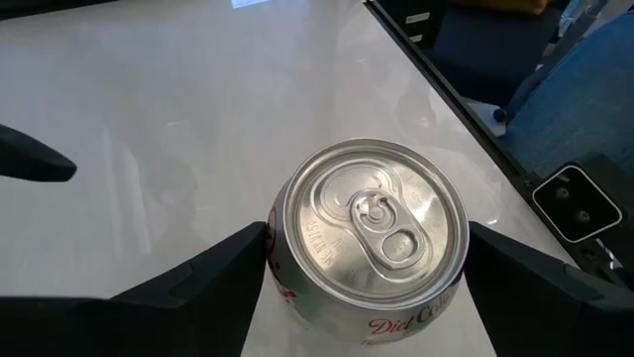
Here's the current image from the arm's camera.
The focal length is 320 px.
[request] Estimate depth: the surface at x=547, y=82. In m, please.
[reply] 0.503
[request] Depth reading at the surface at x=230, y=23? In m, please.
[reply] 0.363
[request] Depth of the surface at x=171, y=283 from the viewer? In m, please.
[reply] 0.064
[request] Guess how far the surface at x=489, y=63 is from the lens. In m, please.
[reply] 0.804
[request] Find the real distance, not the image one, between the surface at x=547, y=82 and the surface at x=171, y=283. In m, please.
[reply] 0.614
[request] Estimate how far from the lens the surface at x=419, y=313 is. In m, please.
[reply] 0.085
[request] is the surface at x=451, y=159 further away than 0.56 m from cam
[reply] No.
[request] How far off is the surface at x=419, y=313 from the surface at x=427, y=188? In m, please.
[reply] 0.036
